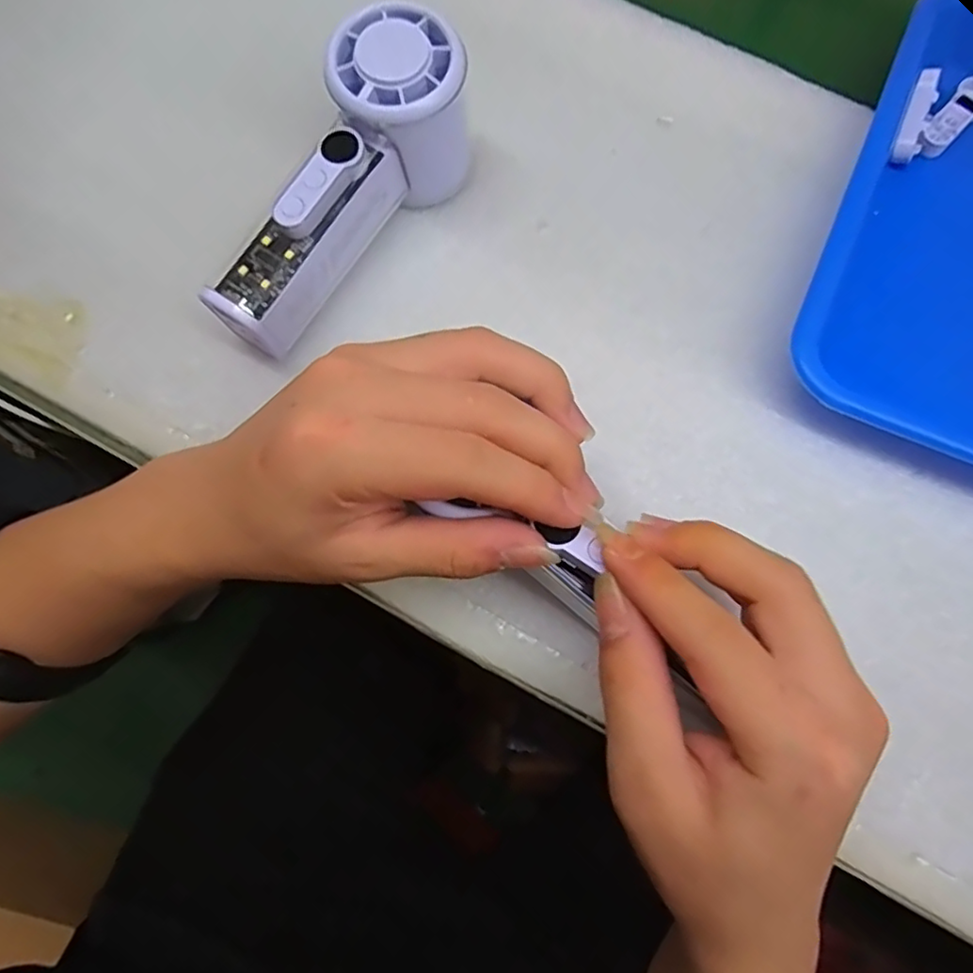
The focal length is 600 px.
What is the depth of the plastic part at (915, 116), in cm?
30.3
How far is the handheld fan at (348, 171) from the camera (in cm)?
26.7
